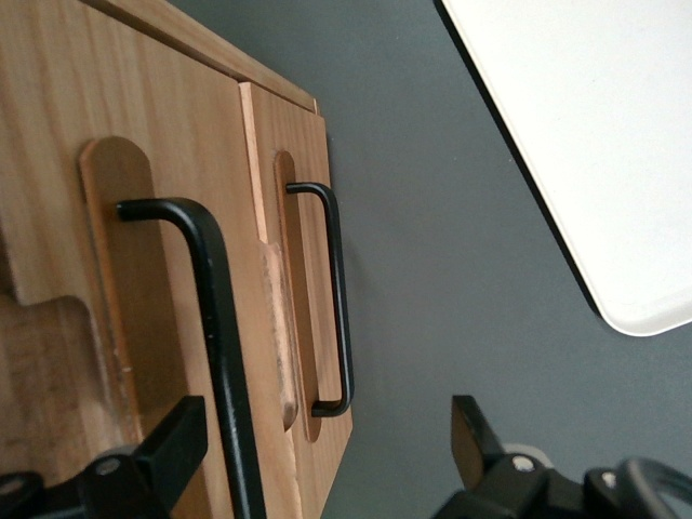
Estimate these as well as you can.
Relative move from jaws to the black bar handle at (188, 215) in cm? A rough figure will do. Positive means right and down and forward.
-4, -7, -1
